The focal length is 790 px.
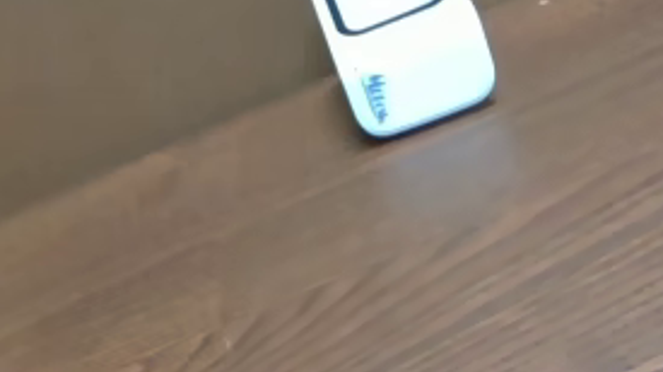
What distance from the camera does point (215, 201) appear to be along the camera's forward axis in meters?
0.52

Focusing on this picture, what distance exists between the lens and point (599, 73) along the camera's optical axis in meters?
0.49

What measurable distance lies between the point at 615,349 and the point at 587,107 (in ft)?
0.62

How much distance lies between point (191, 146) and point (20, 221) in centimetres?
15.1

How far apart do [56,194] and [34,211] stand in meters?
0.04

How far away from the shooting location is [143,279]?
0.47 metres

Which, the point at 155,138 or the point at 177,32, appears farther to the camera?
the point at 155,138

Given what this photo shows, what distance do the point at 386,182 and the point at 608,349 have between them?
0.596 feet

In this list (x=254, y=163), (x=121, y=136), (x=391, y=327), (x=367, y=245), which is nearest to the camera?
(x=391, y=327)

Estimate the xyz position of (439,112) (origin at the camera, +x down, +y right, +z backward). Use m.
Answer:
(-0.045, 0.064, -0.490)

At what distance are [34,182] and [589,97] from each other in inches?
17.15

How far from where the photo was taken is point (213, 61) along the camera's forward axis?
24.15 inches

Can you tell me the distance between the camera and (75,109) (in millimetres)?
615

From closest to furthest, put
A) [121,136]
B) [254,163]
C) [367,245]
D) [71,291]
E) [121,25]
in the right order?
[367,245] → [71,291] → [254,163] → [121,25] → [121,136]

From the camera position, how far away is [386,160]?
491mm

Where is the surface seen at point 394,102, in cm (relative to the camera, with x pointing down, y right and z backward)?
(-5.0, 3.6, -48.3)

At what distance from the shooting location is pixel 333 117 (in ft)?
1.85

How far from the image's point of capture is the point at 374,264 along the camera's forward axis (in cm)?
40.9

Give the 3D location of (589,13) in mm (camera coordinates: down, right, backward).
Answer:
(-119, 174, -565)

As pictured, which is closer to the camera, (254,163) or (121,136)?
(254,163)

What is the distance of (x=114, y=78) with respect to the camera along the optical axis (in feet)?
1.99

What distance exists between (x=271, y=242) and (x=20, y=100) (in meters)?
0.28

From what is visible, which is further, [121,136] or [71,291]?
[121,136]
